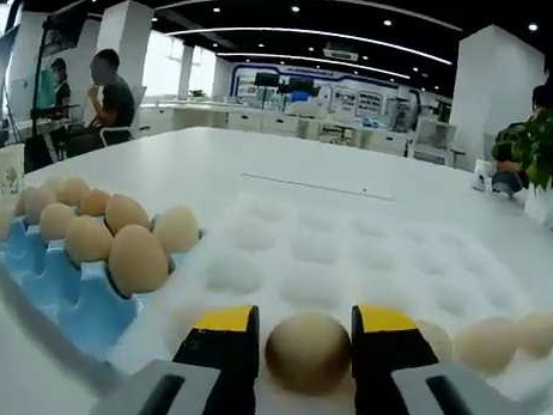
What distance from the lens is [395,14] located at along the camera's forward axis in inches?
116.12

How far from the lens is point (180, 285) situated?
14.1 cm

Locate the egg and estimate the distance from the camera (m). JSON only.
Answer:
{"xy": [308, 354], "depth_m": 0.084}

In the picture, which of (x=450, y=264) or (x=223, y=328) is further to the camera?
(x=450, y=264)

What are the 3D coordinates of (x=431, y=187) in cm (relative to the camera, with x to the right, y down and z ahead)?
(37.4, -4.5, 52.9)

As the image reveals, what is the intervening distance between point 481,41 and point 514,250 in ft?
12.049

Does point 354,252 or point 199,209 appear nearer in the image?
point 354,252

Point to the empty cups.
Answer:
(62, 294)

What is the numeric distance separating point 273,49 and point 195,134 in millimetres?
5832

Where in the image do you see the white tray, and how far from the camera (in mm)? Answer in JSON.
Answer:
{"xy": [336, 252], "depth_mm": 195}

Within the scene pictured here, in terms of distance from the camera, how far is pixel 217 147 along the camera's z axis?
67.1 centimetres

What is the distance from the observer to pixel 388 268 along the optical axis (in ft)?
0.584

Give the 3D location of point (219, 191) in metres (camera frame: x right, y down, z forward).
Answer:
(-0.087, -0.023, 0.380)

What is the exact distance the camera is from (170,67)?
5049mm

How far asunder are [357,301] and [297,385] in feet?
0.255

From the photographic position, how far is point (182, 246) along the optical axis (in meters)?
0.176

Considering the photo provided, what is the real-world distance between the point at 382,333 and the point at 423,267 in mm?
134

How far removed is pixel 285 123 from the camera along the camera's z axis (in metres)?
2.542

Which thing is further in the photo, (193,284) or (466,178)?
(466,178)

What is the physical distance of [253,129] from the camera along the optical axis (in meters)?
2.627
